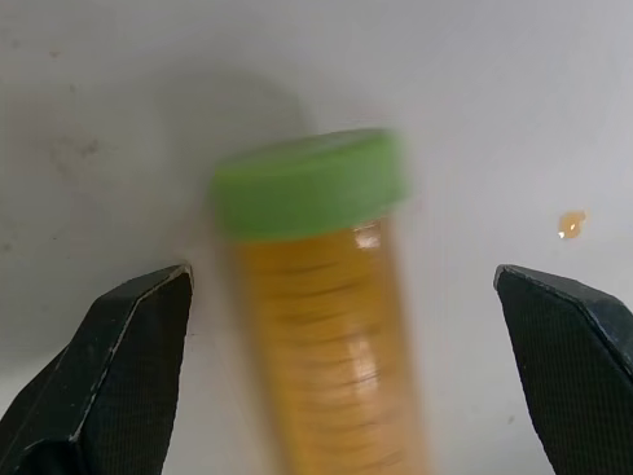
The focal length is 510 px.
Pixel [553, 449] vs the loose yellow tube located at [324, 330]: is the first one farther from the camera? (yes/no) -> No.
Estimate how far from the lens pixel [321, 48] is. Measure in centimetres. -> About 11 cm.
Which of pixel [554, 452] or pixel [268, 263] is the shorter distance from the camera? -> Pixel [554, 452].
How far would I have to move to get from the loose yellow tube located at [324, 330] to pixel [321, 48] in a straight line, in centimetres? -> About 6 cm.
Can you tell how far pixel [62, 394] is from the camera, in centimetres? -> About 6 cm.
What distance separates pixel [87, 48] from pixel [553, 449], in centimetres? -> About 11 cm.
